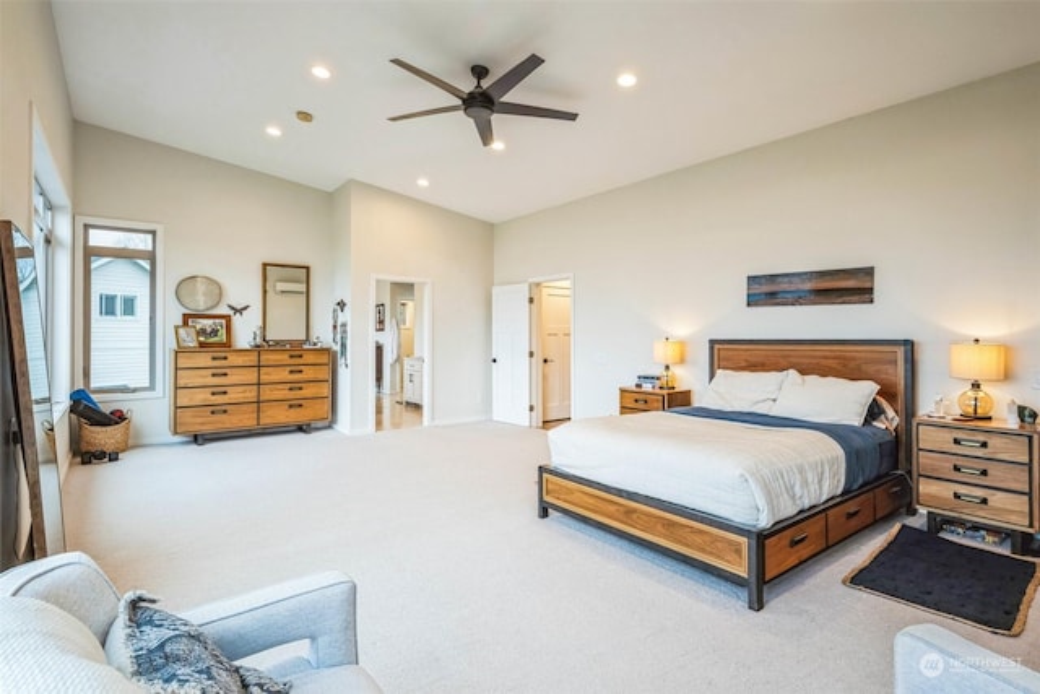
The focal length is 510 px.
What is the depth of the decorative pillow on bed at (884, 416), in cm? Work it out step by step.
Endpoints: (866, 412), (899, 423)
Real span ≈ 25.9 cm
Apparent span = √((899 - 866)² + (423 - 412)²) = 35 px
Distance = focal length × real span / apparent span = 510 × 25.9 / 35 = 377.4 cm
